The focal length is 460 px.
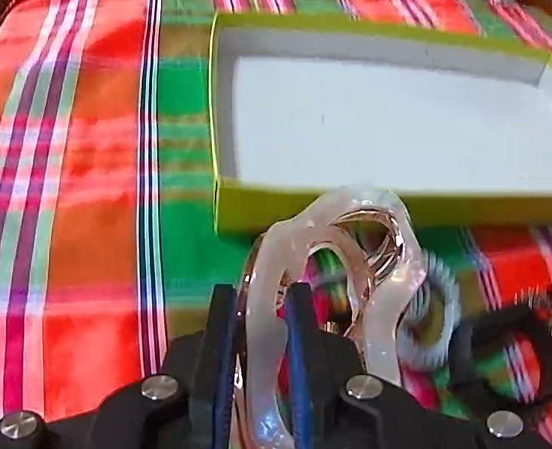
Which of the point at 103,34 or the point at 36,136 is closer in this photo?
the point at 36,136

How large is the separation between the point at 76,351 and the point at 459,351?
6.01 inches

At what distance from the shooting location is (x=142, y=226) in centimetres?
20.8

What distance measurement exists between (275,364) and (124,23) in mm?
277

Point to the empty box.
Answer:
[416, 207]

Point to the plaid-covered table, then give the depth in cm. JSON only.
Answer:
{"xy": [27, 263], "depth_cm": 18.5}

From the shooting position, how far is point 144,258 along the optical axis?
0.649ft

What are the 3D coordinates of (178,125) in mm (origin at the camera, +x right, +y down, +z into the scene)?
(-55, -55, 251)

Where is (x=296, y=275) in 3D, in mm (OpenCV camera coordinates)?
(5, 13, 119)

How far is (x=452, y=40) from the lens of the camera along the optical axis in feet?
0.999

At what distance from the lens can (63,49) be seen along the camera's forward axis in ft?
0.879

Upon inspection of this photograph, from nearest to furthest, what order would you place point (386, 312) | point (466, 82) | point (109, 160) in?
point (386, 312) < point (109, 160) < point (466, 82)

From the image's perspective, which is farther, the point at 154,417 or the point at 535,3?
the point at 535,3

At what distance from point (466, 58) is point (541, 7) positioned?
3.120ft

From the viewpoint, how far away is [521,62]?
1.052ft

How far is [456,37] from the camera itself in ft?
0.995

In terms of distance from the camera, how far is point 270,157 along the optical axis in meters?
0.243

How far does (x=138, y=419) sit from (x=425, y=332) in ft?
0.517

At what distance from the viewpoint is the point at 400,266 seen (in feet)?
0.397
